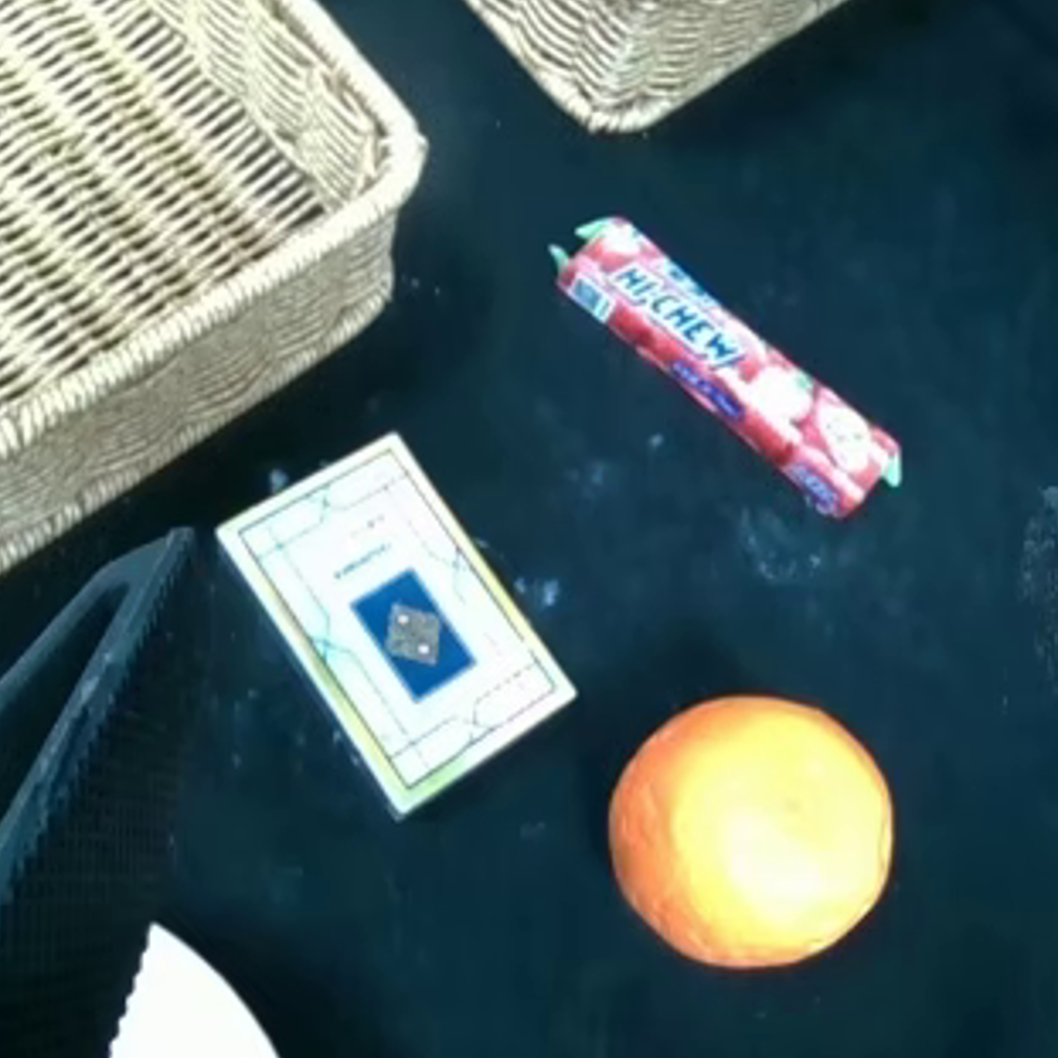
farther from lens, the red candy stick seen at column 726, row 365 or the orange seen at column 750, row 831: the red candy stick
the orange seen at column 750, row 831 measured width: 6.8cm
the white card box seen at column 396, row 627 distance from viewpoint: 30.9cm
